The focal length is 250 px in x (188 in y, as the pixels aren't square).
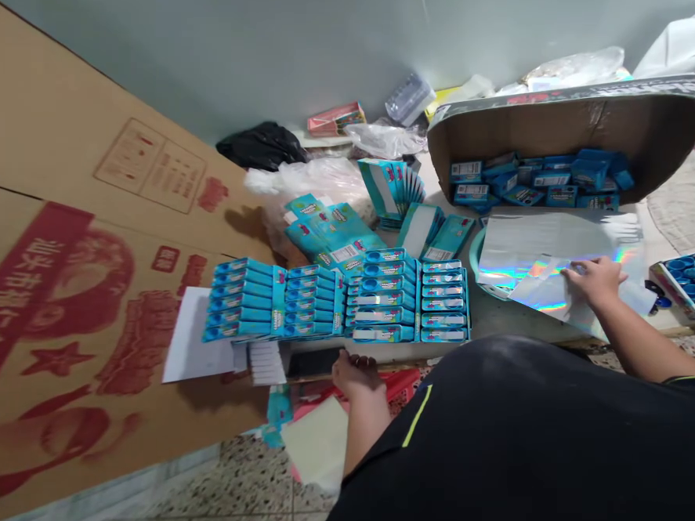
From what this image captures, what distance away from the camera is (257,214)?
964 millimetres

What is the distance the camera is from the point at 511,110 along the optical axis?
1.803 feet

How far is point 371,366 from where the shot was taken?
516 mm

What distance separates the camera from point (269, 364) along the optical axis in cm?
78.2

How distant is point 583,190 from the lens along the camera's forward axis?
1.703 ft

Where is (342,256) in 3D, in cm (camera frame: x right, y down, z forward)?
(-0.7, -1.4, 81.0)

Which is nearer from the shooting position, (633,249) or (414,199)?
(633,249)

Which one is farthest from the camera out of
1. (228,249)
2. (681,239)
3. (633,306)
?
(228,249)

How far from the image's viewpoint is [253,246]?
0.901m

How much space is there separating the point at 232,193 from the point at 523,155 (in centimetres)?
86.2

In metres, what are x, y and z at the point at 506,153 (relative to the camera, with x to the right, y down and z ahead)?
(0.437, -0.411, 0.613)

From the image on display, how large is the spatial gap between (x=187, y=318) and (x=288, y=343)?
28.2cm

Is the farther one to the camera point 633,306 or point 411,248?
point 411,248

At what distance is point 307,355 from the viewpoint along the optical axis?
2.697 ft

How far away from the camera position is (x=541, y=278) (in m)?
0.447

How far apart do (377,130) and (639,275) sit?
3.109 feet

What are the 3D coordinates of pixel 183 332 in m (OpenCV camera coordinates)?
(-0.331, 0.210, 0.705)

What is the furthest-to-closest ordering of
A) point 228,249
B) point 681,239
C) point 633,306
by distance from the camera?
point 228,249
point 681,239
point 633,306

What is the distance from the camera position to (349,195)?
2.699 ft

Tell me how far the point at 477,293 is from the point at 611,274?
320 millimetres

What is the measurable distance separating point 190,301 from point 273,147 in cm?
73.5

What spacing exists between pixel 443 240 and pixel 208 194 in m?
0.653

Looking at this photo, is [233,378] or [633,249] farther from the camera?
[233,378]
